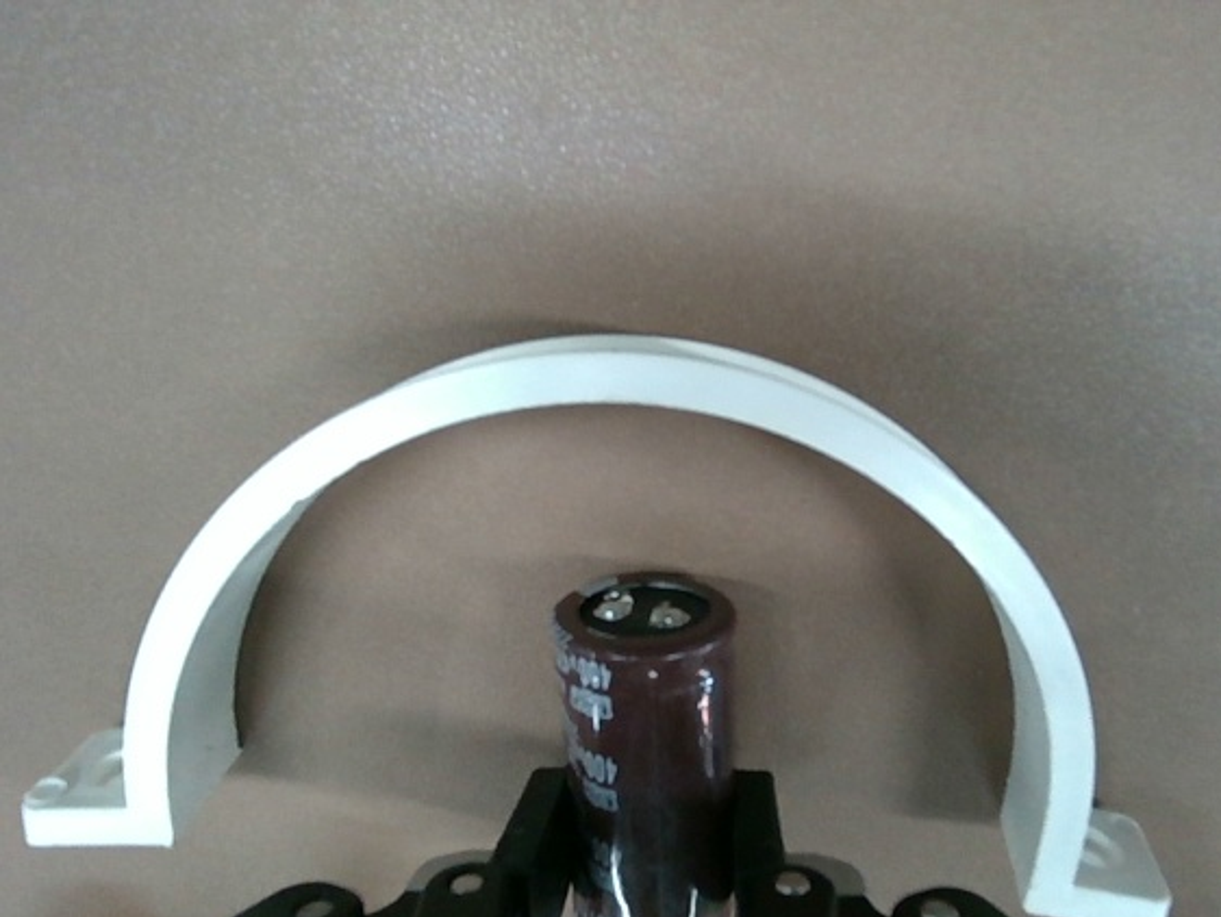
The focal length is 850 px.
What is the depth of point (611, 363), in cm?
11.8
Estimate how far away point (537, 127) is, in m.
0.13
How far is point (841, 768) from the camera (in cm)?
16.6
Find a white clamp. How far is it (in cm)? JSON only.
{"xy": [133, 783], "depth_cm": 13.8}
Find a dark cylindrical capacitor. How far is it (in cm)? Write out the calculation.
Location: (644, 639)
Opposite edges: (570, 769), (731, 769)
Size in the image = 731 - 570 = 161 px
Real size: about 2.6 cm
Depth = focal length * real size / size in the image = 850 * 2.6 / 161 = 13.7 cm
